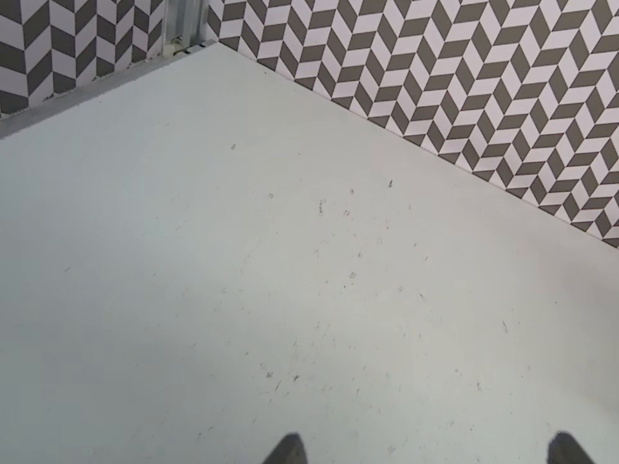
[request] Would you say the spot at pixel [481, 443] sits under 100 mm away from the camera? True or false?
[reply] False.
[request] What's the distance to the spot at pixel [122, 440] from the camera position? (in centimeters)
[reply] 22.6 cm.
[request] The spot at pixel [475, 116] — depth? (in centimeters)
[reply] 48.7 cm.
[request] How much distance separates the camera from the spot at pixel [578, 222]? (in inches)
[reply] 20.0 in.
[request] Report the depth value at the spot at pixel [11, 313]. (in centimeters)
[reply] 25.8 cm.
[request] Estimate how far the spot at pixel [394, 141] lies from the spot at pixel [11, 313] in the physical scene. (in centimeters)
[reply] 37.0 cm.
